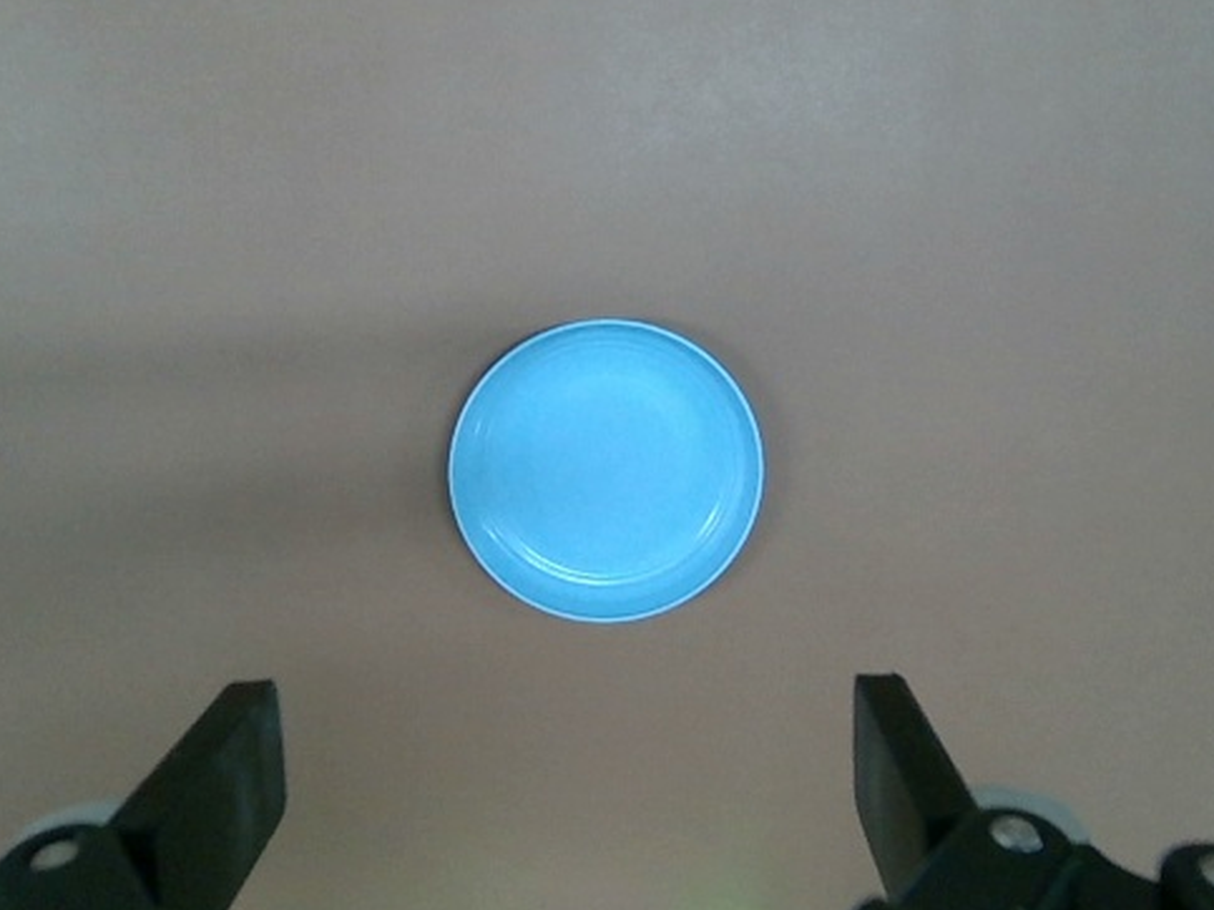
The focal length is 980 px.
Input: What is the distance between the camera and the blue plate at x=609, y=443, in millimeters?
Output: 626 mm.
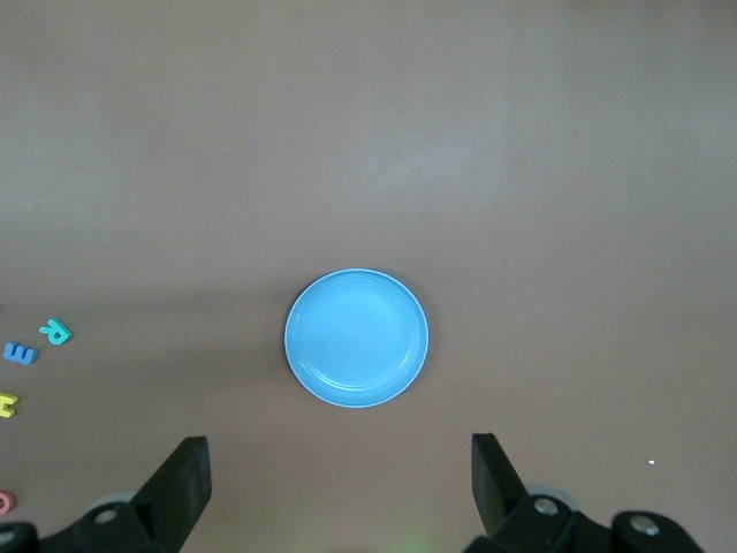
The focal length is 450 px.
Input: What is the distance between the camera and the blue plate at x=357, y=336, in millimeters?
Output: 630 mm.
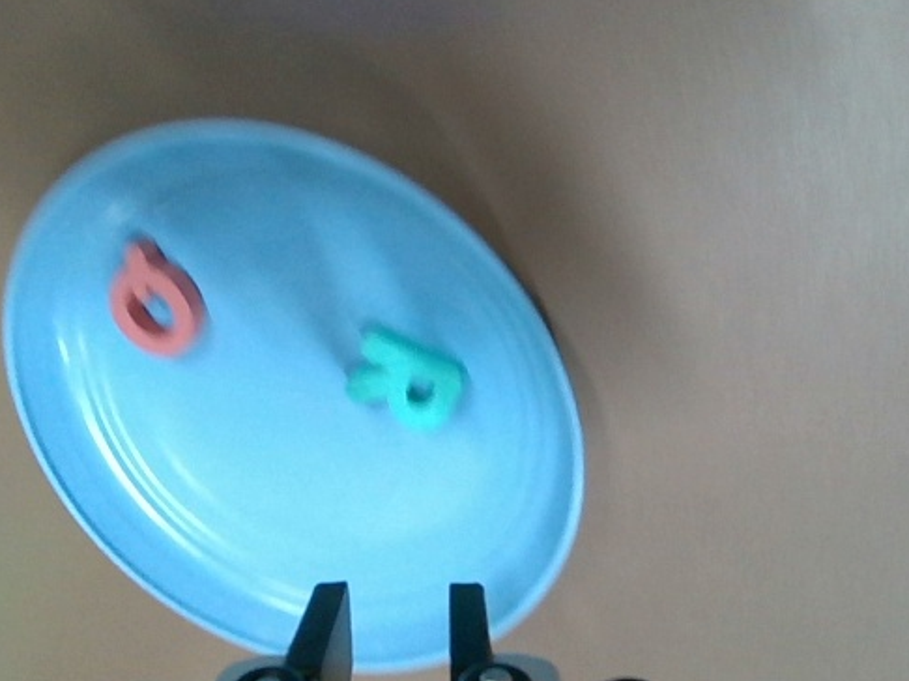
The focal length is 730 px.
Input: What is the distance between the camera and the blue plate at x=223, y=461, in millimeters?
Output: 264 mm.
